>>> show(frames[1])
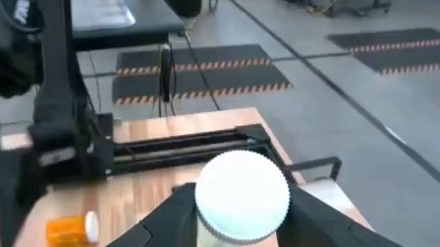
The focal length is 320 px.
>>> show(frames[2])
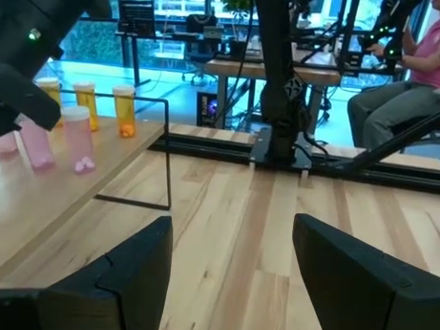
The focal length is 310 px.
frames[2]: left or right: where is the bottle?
Left
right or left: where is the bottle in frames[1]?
Left
